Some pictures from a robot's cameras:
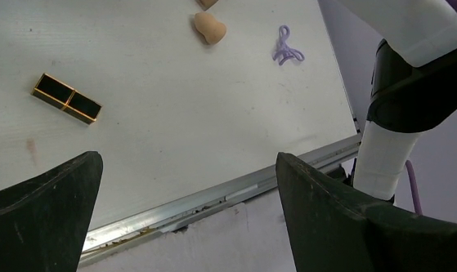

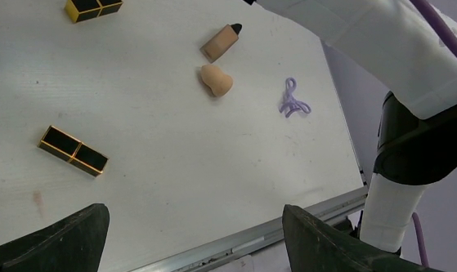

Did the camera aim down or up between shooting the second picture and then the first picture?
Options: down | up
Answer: down
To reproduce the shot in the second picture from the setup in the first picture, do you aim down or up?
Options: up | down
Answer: up
